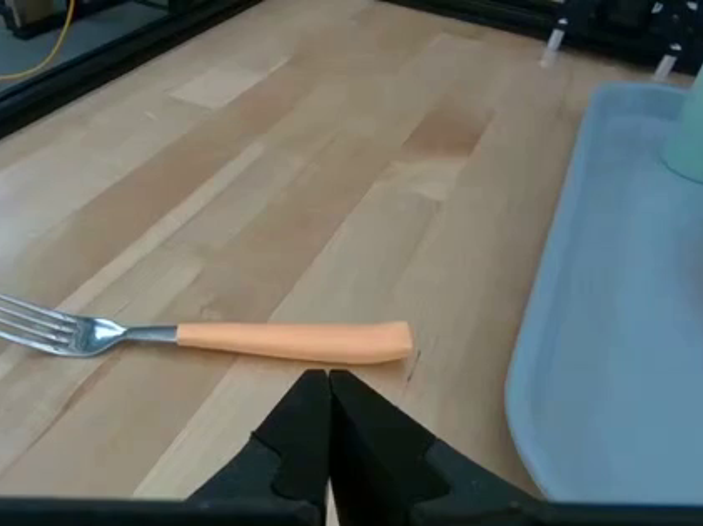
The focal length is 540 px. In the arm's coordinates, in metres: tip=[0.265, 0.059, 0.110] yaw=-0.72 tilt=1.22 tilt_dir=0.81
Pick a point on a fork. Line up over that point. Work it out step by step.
Fork: at (42, 328)
Where the gripper would land: below the image
Error right in the image ≈ -0.107 m
Error up in the image ≈ 0.113 m
Image right, in the arm's axes = (cos(yaw), sin(yaw)) = (cos(-0.72), sin(-0.72)) = (0.752, -0.659)
Image up, in the arm's axes = (-sin(yaw), cos(yaw)) = (0.659, 0.752)
Move = error right × image right + error up × image up = -0.107 × (0.752, -0.659) + 0.113 × (0.659, 0.752) = (-0.006, 0.155) m
New position = tip + move = (0.265, 0.059) + (-0.006, 0.155) = (0.259, 0.214) m
Length of the move = √((-0.006)² + 0.155²) = 0.155 m
Lined up to begin with (within 0.02 m)? 0.155 ≥ 0.02, so no
